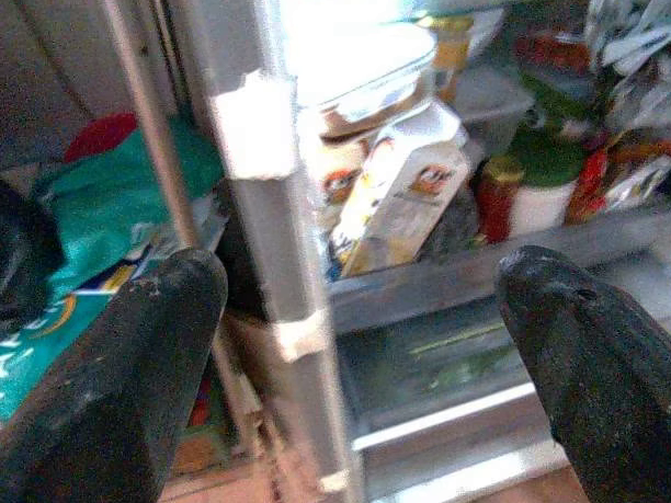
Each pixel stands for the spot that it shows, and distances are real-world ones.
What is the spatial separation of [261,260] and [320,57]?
195mm

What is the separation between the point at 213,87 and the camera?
0.166 metres

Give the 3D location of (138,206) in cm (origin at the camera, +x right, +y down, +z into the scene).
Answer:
(-22.2, -5.0, 49.9)

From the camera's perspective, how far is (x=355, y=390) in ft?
1.636

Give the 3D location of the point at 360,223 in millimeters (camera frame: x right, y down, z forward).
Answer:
(24, -28, 437)

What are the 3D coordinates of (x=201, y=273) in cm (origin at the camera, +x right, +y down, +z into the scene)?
(-2.7, 0.4, 8.9)

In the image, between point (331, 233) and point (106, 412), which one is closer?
point (106, 412)

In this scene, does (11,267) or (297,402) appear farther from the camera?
(11,267)

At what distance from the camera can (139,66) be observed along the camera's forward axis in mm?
307

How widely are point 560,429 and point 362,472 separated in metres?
0.491

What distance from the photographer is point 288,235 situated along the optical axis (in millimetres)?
222

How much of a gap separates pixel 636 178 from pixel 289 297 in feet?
1.398

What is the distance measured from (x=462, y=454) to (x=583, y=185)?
39.0 centimetres

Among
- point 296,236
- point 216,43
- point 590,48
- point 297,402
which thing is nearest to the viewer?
point 216,43

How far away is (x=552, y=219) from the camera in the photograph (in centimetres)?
49.5

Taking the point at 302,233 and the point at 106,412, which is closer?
the point at 106,412

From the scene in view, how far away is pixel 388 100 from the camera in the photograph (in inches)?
14.58

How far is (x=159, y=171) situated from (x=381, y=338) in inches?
12.36

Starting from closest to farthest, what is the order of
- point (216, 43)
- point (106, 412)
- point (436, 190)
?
point (106, 412)
point (216, 43)
point (436, 190)

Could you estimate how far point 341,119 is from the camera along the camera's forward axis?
1.212ft

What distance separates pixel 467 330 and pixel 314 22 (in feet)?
1.247

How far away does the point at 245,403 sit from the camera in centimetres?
65.7

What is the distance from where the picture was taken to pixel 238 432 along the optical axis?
0.734 metres
